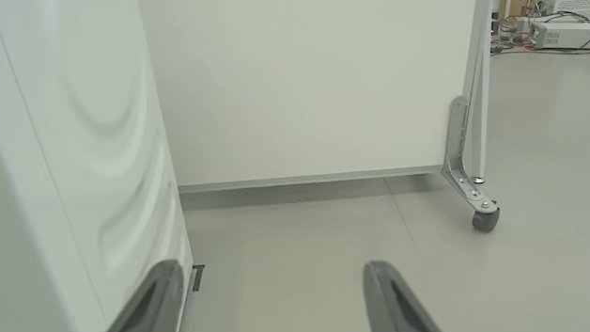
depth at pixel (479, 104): 110.0 centimeters
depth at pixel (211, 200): 126.6 centimeters
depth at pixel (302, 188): 129.0 centimeters
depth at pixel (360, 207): 116.9 centimeters
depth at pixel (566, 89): 195.1 centimeters
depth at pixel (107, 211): 48.8 centimeters
